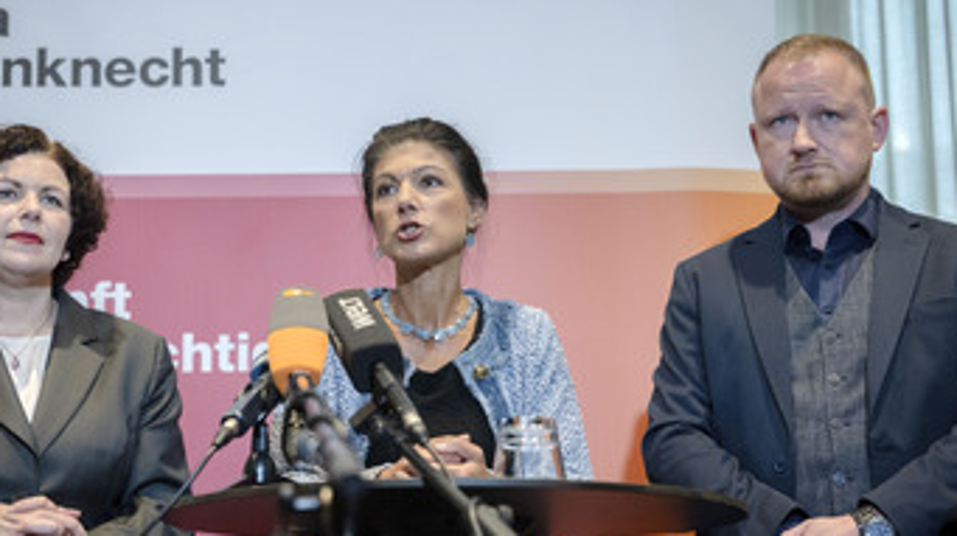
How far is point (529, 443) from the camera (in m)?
2.006
